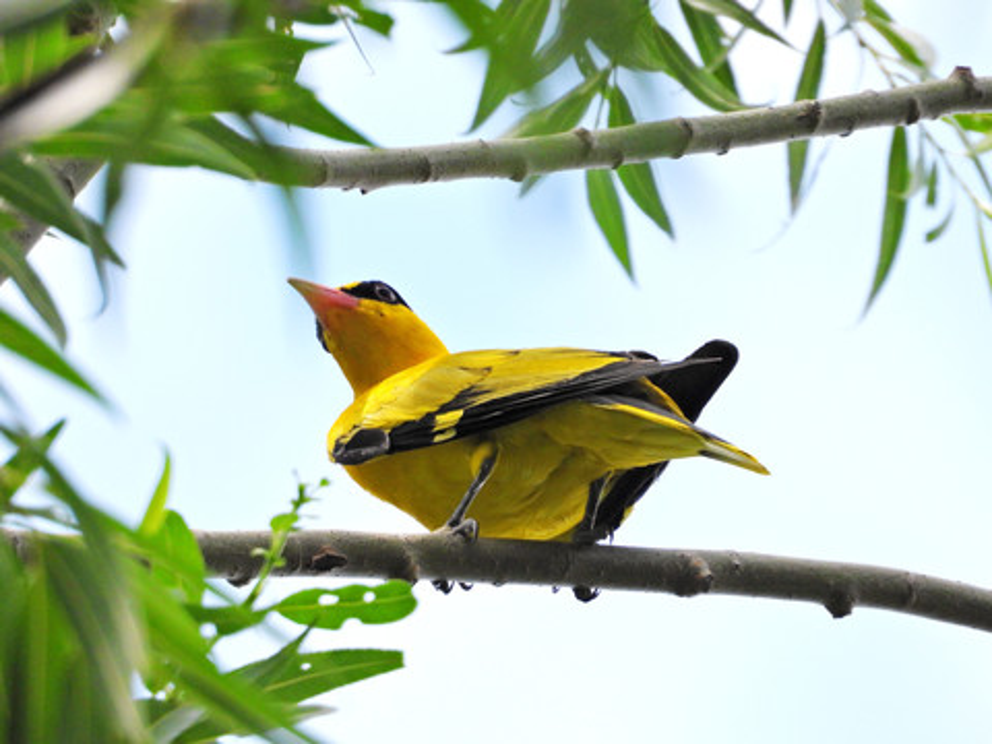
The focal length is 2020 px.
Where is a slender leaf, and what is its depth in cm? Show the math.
Location: (807, 96)
Edge pixels: (792, 211), (821, 21)
Size in the image = √((821 - 792)² + (211 - 21)²) = 192 px
Actual size ≈ 7.3 cm
Depth = focal length · actual size / size in the image = 2020 · 7.3 / 192 = 76.8 cm
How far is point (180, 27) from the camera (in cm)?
37.1
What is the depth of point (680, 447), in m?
0.70
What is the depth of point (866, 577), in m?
0.66
